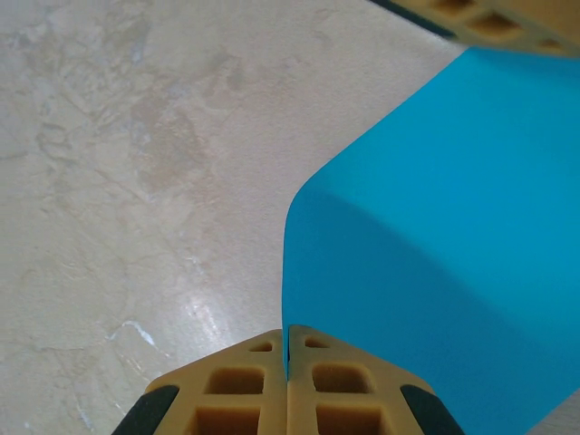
The photo places the surface at <49, 384> at a depth of 173 mm.
From where the picture was taken, the surface at <466, 343> is about 114 mm away.
The photo places the surface at <188, 90> at a depth of 200 mm.
Between the surface at <462, 39> and the surface at <81, 384>, the greater distance from the camera belongs to the surface at <81, 384>.
The distance between the lens and the surface at <274, 118> is 175 mm.
distance from the surface at <81, 384> to the surface at <89, 293> is roughly 43 mm
The distance of the surface at <274, 118> from the surface at <466, 343> is about 125 mm.
